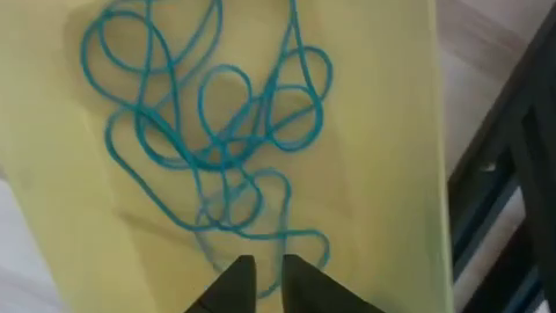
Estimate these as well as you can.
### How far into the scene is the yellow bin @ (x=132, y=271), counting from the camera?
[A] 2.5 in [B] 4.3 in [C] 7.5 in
C

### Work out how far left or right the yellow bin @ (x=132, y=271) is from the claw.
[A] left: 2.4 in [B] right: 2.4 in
A

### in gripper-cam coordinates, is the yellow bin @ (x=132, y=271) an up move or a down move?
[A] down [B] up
A

